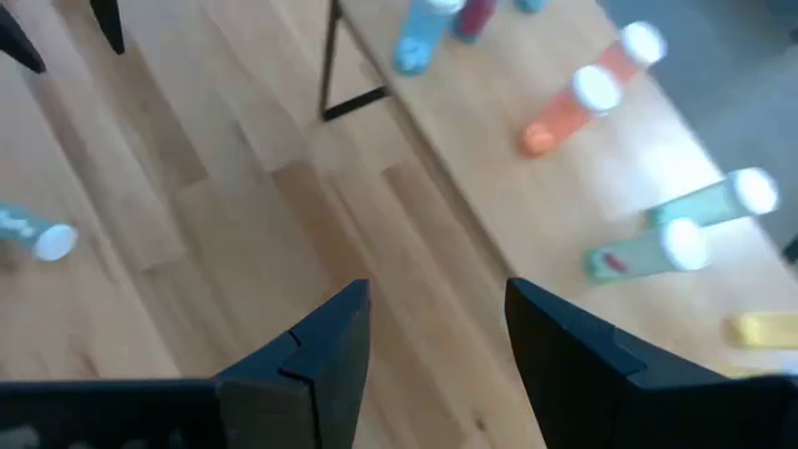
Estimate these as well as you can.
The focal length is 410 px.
If one sentence says the rounded white cap at pixel x=596, y=86 is not left of centre and another says the rounded white cap at pixel x=596, y=86 is not right of centre, which sentence is wrong, the first or the second?
=> The second
A list of the two items meant to run from left to right was accidentally written right to left. Which item heads that mistaken list, the blue bottle at pixel x=422, y=25 or the rounded white cap at pixel x=596, y=86?
=> The rounded white cap
